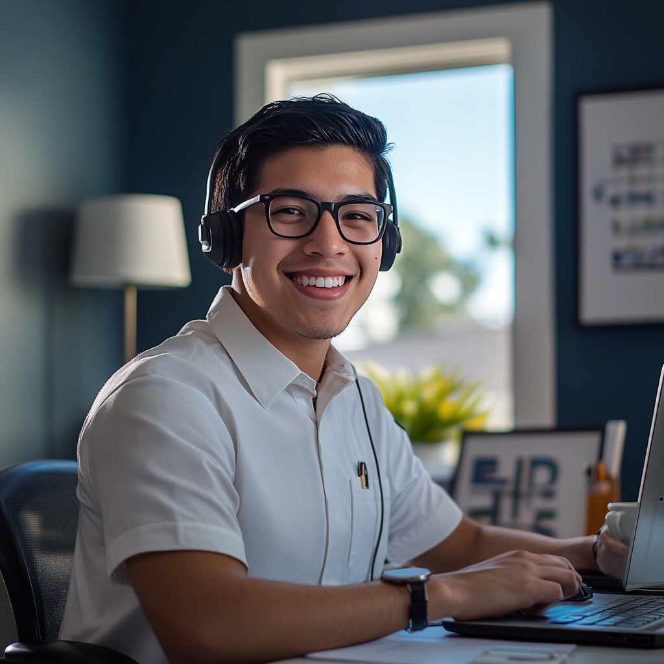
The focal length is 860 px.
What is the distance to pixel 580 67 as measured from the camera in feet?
9.62

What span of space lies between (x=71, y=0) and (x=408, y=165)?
1.38 metres

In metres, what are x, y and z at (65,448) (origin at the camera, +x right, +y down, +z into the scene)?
(-0.95, 0.42, 3.07)

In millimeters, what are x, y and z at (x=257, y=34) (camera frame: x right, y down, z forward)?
(-286, -1138, 3266)

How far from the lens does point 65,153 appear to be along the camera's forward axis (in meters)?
3.07

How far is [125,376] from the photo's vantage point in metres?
1.11

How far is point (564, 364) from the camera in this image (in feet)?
9.52

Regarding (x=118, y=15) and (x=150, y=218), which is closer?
(x=150, y=218)

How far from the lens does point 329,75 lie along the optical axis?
3289 millimetres

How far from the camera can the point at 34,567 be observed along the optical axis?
3.97 ft

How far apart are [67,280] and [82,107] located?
0.66 meters

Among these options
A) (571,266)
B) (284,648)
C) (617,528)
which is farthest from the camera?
(571,266)

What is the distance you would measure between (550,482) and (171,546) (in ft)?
5.40

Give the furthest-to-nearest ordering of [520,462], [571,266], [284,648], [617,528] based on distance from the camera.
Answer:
[571,266], [520,462], [617,528], [284,648]

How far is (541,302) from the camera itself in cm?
292

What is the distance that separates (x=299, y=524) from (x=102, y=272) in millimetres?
1841

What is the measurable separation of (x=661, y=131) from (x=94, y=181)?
202cm

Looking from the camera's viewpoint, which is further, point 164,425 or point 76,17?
point 76,17

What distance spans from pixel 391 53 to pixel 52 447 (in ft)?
6.16

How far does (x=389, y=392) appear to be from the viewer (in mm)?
2902

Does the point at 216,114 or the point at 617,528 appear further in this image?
the point at 216,114

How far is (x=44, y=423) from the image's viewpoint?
2938 millimetres

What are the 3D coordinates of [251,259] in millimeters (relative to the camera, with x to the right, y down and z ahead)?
(-125, -113, 1339)
